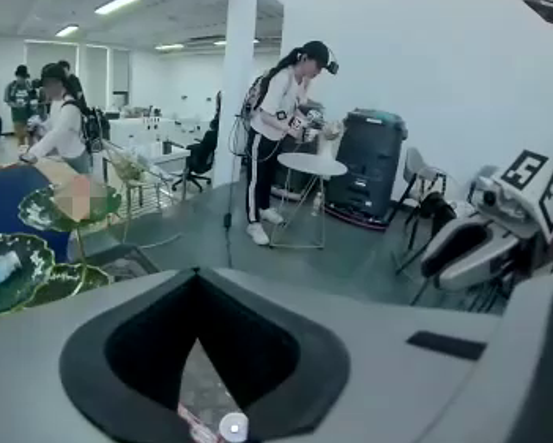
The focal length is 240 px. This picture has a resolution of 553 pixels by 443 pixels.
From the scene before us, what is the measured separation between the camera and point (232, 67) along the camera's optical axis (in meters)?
2.169

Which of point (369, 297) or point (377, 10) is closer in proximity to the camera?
point (369, 297)

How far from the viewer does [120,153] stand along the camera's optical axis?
121.8 cm

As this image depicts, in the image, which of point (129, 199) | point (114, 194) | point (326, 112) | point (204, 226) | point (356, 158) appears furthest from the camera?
point (326, 112)

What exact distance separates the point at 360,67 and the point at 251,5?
145.3 centimetres

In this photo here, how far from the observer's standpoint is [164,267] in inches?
56.33

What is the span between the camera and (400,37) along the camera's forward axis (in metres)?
2.216

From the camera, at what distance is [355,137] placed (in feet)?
7.277

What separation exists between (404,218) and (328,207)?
978 millimetres

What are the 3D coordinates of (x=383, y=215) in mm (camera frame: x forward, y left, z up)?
(2453, -1051, 30)

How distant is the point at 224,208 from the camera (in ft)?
7.541

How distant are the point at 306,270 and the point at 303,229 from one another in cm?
54.6

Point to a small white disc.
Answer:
(233, 429)

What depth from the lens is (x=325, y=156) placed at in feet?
5.061

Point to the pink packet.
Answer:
(199,435)

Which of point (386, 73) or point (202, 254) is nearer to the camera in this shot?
point (202, 254)

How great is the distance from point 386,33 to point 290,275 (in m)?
2.740

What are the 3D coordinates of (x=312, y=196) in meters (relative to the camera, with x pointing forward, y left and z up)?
(2.934, -0.430, 0.288)

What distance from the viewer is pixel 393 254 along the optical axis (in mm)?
2152
